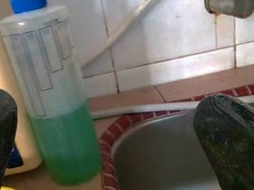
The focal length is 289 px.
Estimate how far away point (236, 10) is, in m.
0.361
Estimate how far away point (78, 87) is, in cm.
26.7
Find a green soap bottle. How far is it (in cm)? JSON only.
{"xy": [54, 97], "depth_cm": 25.5}
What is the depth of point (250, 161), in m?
0.074
